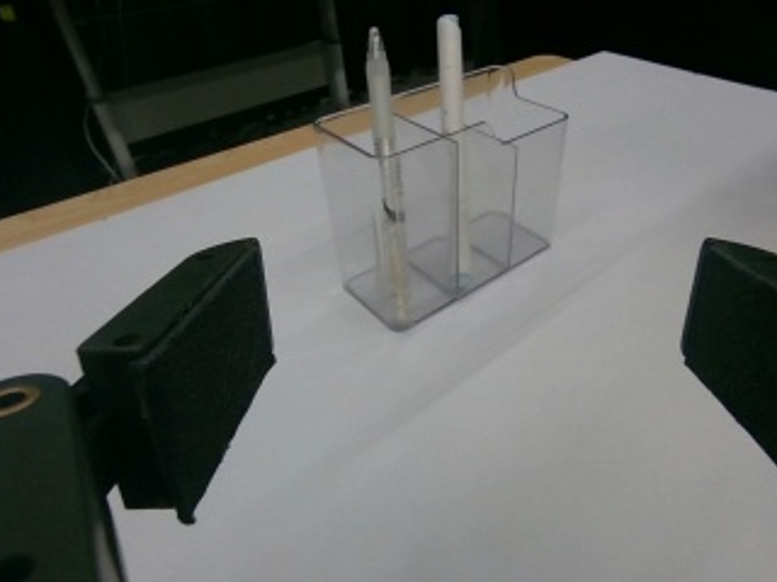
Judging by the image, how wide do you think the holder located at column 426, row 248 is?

135 mm.

